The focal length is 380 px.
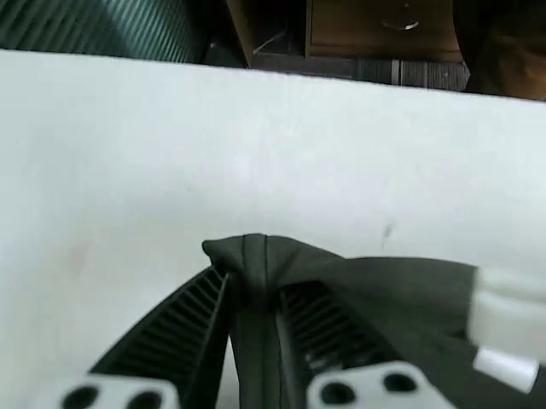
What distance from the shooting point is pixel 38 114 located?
0.291 m

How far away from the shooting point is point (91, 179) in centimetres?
26.8

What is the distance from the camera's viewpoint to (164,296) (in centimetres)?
23.5

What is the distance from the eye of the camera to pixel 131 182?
26.6 centimetres

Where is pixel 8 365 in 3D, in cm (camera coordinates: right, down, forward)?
(-15.4, 9.5, 22.4)

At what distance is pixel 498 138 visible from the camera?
27.0cm

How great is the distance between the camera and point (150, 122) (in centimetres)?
28.5

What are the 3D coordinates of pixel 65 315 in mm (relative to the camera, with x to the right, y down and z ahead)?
(-126, 68, 234)

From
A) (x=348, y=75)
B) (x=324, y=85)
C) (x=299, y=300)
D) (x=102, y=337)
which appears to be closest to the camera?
(x=299, y=300)

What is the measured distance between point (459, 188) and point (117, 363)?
0.783ft

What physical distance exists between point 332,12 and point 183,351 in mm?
1198

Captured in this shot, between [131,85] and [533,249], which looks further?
[131,85]

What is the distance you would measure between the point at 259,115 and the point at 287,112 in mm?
20

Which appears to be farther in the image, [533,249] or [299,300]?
[533,249]

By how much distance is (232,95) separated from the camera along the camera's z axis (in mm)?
293

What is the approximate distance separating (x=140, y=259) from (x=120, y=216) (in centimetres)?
3.4

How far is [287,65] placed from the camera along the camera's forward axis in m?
1.269

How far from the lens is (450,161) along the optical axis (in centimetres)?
26.4

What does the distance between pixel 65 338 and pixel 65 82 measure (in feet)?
0.636

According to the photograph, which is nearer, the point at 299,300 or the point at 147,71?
the point at 299,300

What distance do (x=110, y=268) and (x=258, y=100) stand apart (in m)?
0.157

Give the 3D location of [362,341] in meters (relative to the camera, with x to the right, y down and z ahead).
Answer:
(0.020, 0.031, 0.088)

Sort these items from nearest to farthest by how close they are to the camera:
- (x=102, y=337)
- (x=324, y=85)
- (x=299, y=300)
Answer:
1. (x=299, y=300)
2. (x=102, y=337)
3. (x=324, y=85)
